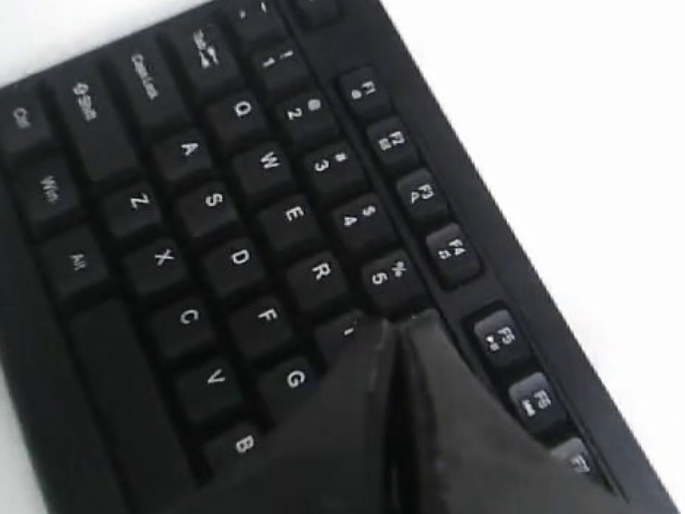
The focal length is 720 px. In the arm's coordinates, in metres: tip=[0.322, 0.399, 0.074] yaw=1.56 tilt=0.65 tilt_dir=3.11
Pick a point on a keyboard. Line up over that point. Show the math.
Keyboard: pixel (244, 178)
Going straight down, the gripper lands at: (379, 417)
Error right in the picture ~ -0.041 m
Error up in the picture ~ 0.066 m
Picture right, in the arm's axes = (cos(yaw), sin(yaw)) = (cos(1.56), sin(1.56)) = (0.011, 1.000)
Picture up, in the arm's axes = (-sin(yaw), cos(yaw)) = (-1.000, 0.011)
Move = error right * picture right + error up * picture up = -0.041 * (0.011, 1.000) + 0.066 * (-1.000, 0.011) = (-0.066, -0.040) m
Target = tip + move = (0.322, 0.399) + (-0.066, -0.040) = (0.256, 0.359) m
Length of the move = sqrt((-0.066)**2 + (-0.040)**2) = 0.077 m
Lined up before the move (within 0.02 m)? 0.077 >= 0.02, so no
